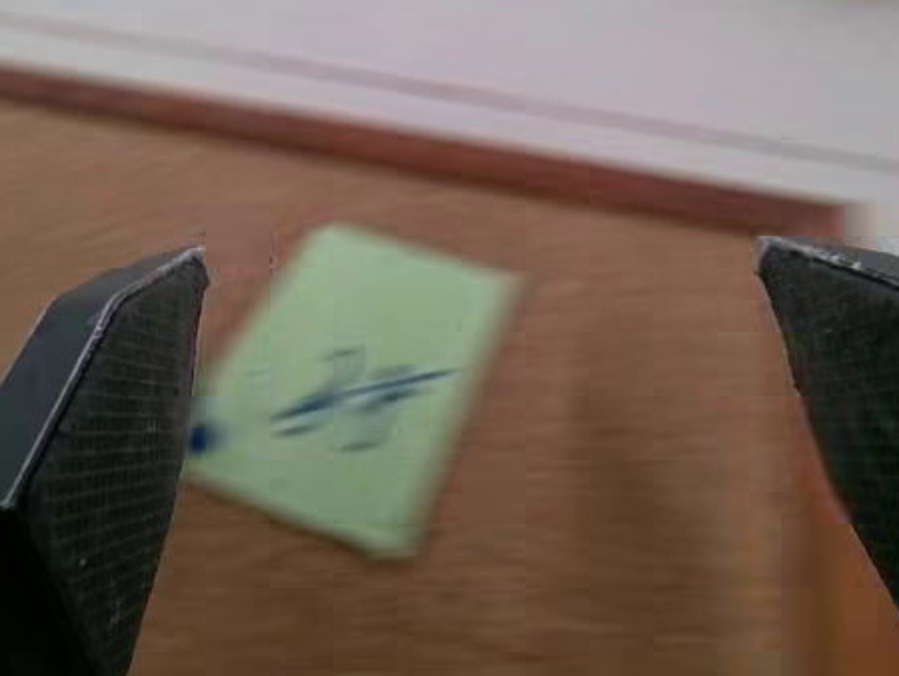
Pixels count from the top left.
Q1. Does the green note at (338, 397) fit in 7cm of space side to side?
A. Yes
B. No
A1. A

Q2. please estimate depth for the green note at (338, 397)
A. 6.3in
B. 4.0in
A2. A

